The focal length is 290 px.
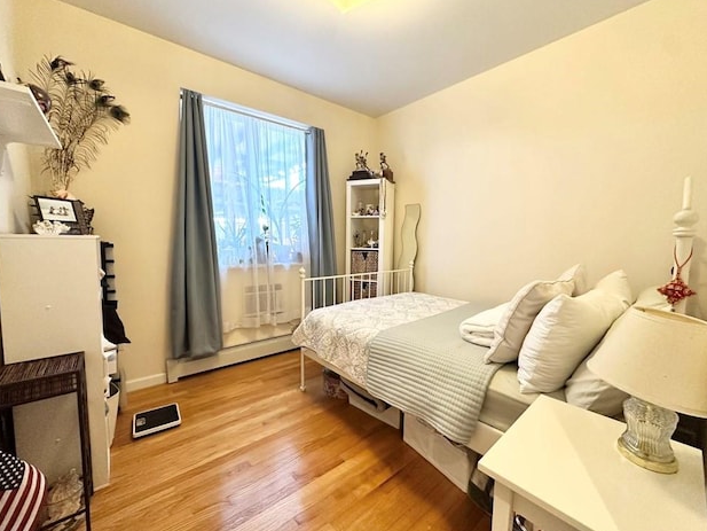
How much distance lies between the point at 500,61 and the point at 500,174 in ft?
3.05

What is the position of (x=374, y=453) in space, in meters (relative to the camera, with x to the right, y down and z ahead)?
(0.12, 1.07, 1.66)

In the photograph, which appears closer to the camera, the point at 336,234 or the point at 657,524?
the point at 657,524

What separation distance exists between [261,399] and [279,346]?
3.02ft

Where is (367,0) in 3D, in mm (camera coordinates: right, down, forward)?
(87, -1687, 1821)

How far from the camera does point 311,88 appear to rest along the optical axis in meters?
2.93

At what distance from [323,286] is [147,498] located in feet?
6.68

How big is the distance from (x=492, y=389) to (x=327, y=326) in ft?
3.67

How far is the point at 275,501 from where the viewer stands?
133 centimetres

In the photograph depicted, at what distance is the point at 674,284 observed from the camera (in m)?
1.45

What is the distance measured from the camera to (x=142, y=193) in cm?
223

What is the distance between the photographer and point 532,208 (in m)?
2.34

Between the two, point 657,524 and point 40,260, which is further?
point 40,260

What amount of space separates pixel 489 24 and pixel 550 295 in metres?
1.96

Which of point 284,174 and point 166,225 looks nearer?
point 166,225

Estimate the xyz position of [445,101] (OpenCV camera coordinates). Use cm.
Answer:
(92, -164, 288)

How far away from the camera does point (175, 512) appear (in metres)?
1.28

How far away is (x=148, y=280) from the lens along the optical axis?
2305 mm

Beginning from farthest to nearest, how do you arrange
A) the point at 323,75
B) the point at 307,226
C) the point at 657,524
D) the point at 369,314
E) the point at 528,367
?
the point at 307,226 → the point at 323,75 → the point at 369,314 → the point at 528,367 → the point at 657,524

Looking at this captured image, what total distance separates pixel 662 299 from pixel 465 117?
2.09 meters

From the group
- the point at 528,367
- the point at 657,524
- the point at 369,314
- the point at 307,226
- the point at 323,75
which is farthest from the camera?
the point at 307,226

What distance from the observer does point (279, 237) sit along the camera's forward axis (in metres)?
2.96

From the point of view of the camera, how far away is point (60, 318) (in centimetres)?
128
